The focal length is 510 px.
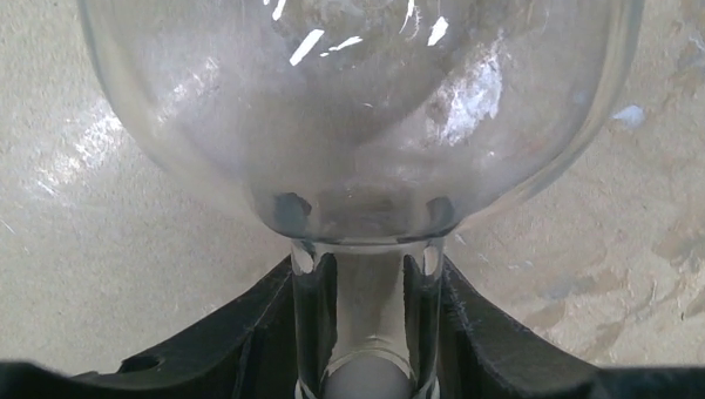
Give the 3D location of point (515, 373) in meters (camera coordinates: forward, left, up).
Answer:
(0.064, -0.021, -0.023)

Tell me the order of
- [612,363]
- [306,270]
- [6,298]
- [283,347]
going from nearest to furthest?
[283,347]
[306,270]
[6,298]
[612,363]

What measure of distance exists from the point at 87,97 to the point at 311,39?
0.202 feet

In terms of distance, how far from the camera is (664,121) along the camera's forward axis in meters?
0.150

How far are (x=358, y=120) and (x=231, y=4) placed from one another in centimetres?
4.4

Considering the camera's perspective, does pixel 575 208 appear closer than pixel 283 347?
No

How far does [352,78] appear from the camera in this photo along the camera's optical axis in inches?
5.41

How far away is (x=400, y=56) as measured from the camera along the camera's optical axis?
136mm

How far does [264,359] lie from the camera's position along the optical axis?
0.096m

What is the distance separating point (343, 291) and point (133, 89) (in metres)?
0.077

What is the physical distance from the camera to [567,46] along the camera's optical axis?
0.138 meters

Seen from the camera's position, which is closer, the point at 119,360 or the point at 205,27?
the point at 205,27

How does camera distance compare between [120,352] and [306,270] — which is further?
[120,352]

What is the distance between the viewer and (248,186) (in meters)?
0.147

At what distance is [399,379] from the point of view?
12.4 centimetres

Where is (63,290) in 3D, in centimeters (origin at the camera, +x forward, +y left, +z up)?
(15.5, 8.4, -2.6)

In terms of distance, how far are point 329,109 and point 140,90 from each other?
50 millimetres

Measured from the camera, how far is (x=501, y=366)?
0.069 meters

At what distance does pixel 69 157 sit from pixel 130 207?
20 mm

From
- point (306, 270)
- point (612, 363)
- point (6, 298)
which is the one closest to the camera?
point (306, 270)

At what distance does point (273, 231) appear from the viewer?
150 millimetres

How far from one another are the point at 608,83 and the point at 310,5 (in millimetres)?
91

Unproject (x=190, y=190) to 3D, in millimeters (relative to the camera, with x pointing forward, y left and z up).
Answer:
(148, 46, 3)
